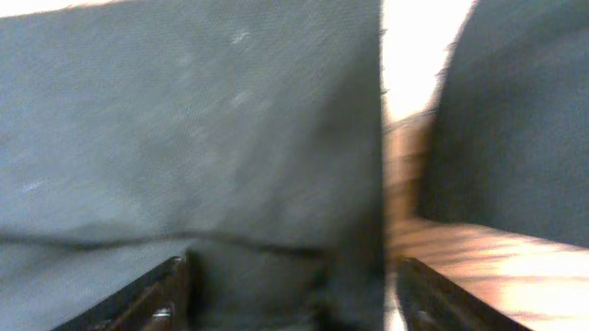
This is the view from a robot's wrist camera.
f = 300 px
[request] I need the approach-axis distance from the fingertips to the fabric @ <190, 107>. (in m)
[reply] I'd say 0.031 m.
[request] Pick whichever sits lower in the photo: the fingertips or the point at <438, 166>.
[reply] The fingertips are lower in the photo.
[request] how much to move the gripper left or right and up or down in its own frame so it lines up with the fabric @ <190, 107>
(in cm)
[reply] Go 3.5 cm to the left and 4.6 cm up.
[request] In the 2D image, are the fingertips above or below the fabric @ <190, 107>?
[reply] The fingertips appear below the fabric @ <190, 107> in the 2D image.
